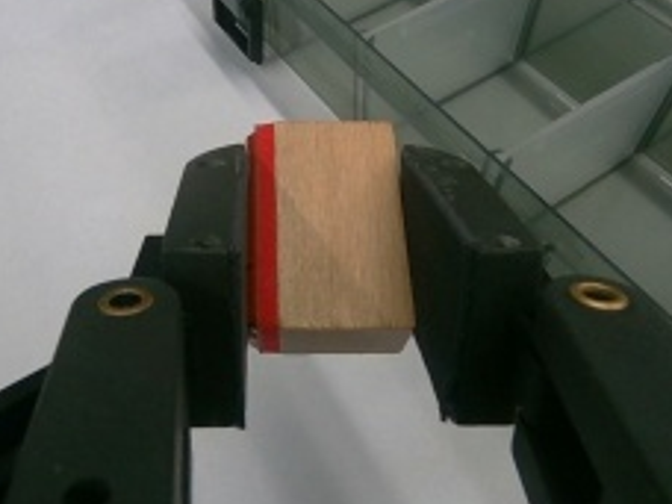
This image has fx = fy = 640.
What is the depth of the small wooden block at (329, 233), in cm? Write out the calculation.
Actual size ≈ 3.6 cm
Edges: (328, 121), (332, 351)
Apparent size = sqrt((332 - 328)^2 + (351 - 121)^2) = 230 px
Distance from the camera = focal length * actual size / apparent size = 640 * 3.6 / 230 = 10.0 cm
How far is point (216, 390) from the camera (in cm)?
7.8
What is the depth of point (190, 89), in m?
0.213
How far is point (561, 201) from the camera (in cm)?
17.5
